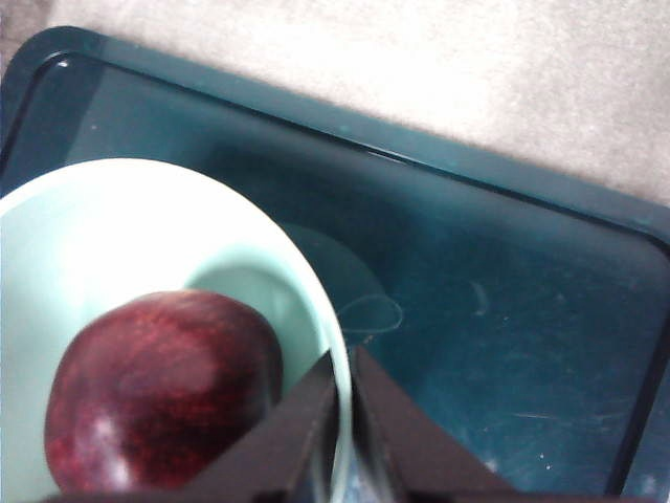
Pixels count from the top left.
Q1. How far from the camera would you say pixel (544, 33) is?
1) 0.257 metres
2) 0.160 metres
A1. 2)

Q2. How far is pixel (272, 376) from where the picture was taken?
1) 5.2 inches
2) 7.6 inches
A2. 1)

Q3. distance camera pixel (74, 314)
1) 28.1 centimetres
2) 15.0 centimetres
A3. 2)

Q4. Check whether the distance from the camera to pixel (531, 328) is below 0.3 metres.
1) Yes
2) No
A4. 1)

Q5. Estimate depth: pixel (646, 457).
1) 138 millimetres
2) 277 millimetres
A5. 1)

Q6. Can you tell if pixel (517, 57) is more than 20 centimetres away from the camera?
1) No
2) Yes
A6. 1)

